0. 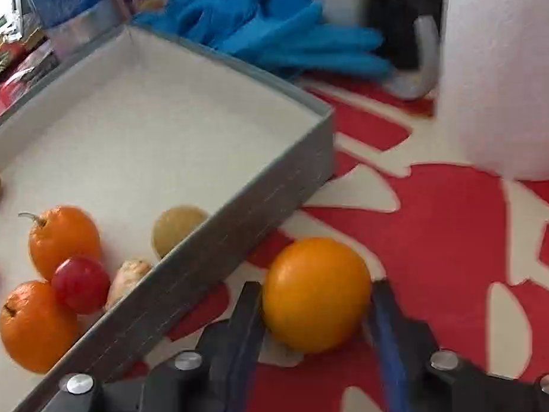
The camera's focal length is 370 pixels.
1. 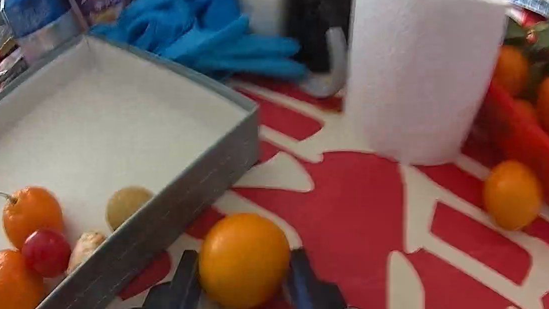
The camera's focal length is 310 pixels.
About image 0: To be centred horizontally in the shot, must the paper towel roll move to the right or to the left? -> Left.
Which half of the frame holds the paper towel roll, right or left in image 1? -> Right.
